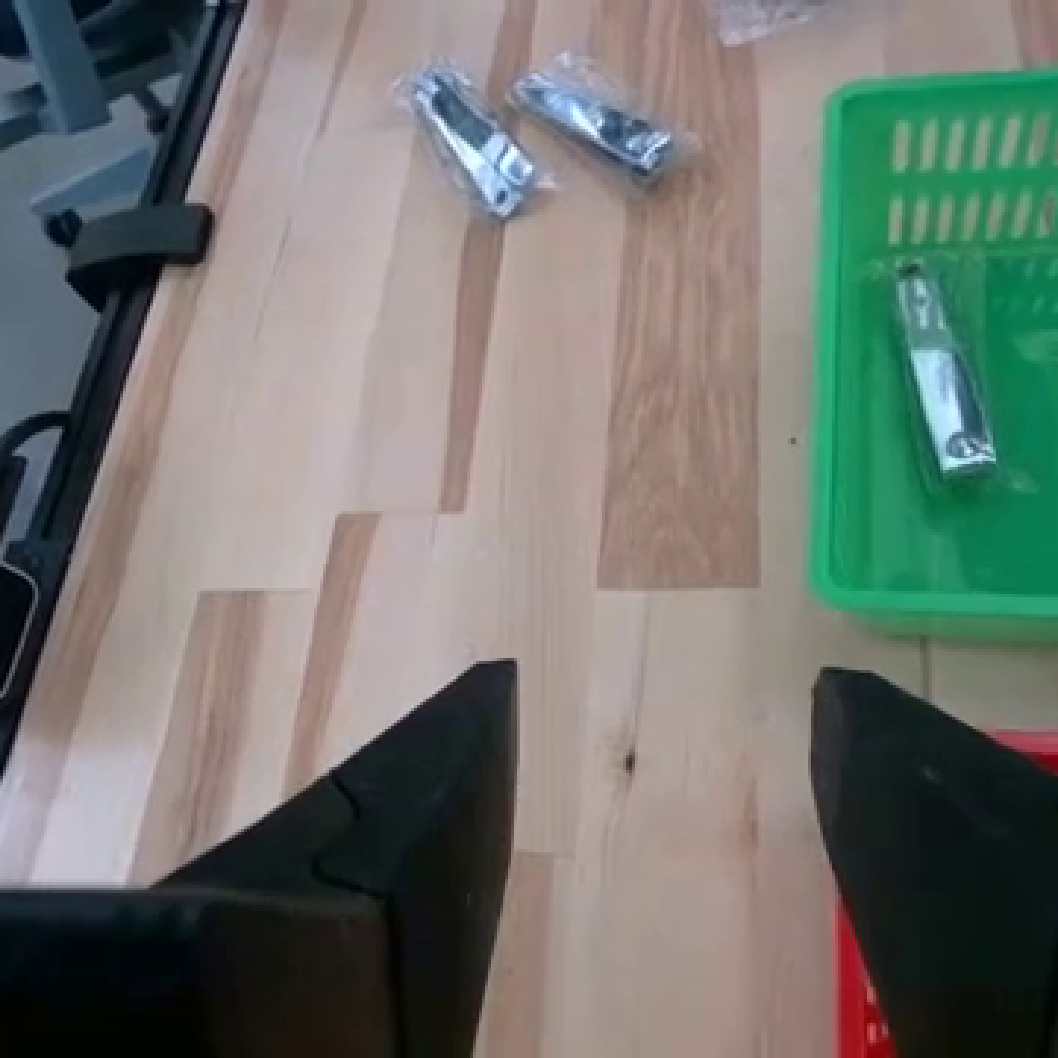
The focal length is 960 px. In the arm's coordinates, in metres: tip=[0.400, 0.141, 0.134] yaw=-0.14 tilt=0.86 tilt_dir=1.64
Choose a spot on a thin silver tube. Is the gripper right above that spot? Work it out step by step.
Thin silver tube: pixel (936, 371)
Going straight down, the gripper lands at: (750, 870)
Error right in the picture ≈ 0.064 m
Error up in the picture ≈ 0.129 m
Picture right, in the arm's axes = (cos(yaw), sin(yaw)) = (cos(-0.14), sin(-0.14)) = (0.990, -0.140)
Picture up, in the arm's axes = (-sin(yaw), cos(yaw)) = (0.140, 0.990)
Move = error right × picture right + error up × picture up = 0.064 × (0.990, -0.140) + 0.129 × (0.140, 0.990) = (0.081, 0.119) m
Goal = tip + move = (0.400, 0.141) + (0.081, 0.119) = (0.481, 0.260) m
Distance to move = √(0.081² + 0.119²) = 0.144 m
Lined up (within 0.02 m)? 0.144 ≥ 0.02, so no
